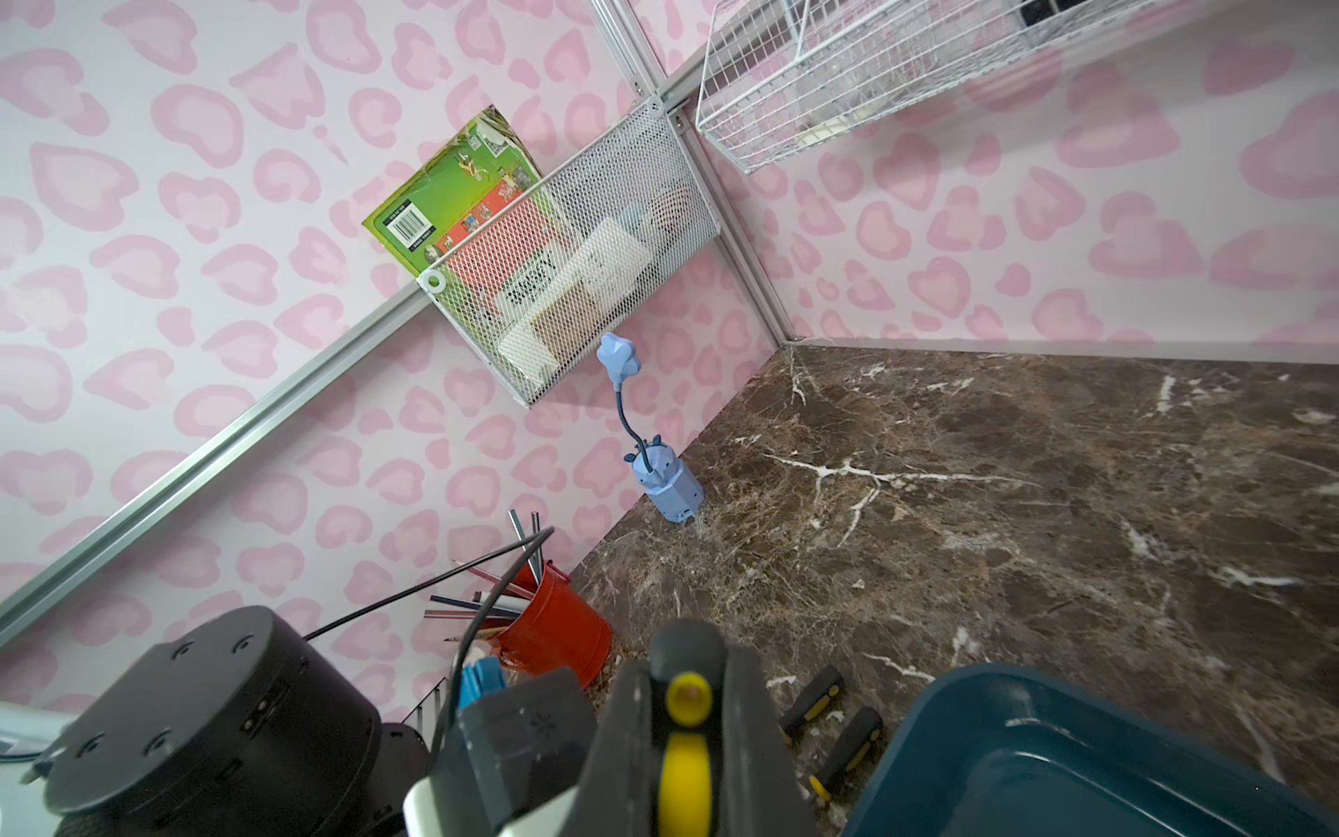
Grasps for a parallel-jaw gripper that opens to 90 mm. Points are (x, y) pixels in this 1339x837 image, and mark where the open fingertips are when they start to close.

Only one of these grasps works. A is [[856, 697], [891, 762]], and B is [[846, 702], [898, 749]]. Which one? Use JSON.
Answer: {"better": "B", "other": "blocked"}

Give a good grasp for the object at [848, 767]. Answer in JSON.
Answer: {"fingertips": [[829, 734], [873, 779]]}

